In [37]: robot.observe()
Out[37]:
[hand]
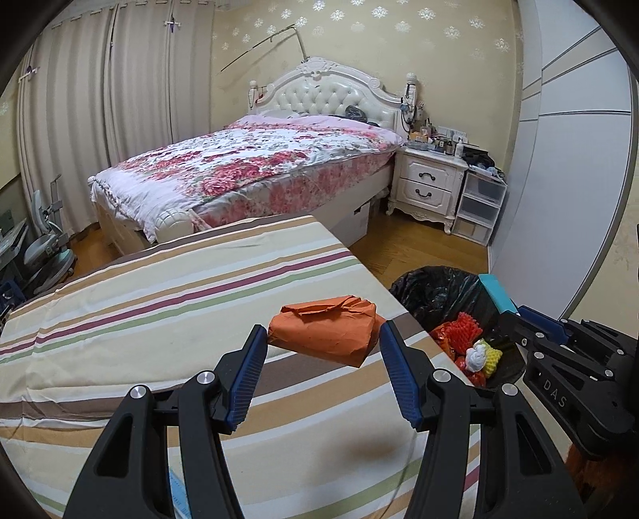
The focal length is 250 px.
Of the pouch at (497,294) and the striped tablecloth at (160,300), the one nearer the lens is the pouch.
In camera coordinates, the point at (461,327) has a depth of 37 cm.
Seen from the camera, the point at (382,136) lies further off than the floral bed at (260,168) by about 68 cm.
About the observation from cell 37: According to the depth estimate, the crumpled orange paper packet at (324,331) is 11 cm from the camera.
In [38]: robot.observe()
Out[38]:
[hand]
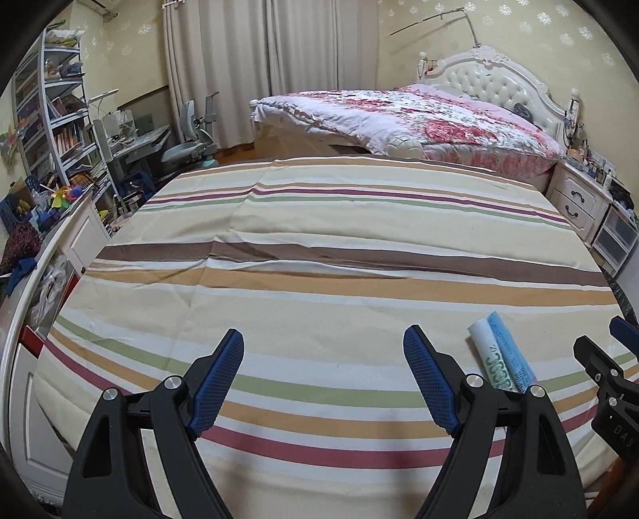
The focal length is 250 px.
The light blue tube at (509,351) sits 14 cm from the camera.
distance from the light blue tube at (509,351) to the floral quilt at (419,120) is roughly 76 cm
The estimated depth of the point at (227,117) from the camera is 214 cm.
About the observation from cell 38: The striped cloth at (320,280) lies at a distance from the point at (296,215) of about 10 cm.
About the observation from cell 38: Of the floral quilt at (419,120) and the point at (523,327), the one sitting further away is the floral quilt at (419,120).
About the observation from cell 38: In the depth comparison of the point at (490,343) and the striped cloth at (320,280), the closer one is the point at (490,343).
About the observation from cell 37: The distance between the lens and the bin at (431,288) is 43 cm.
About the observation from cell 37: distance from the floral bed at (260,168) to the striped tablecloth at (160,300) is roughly 59 cm
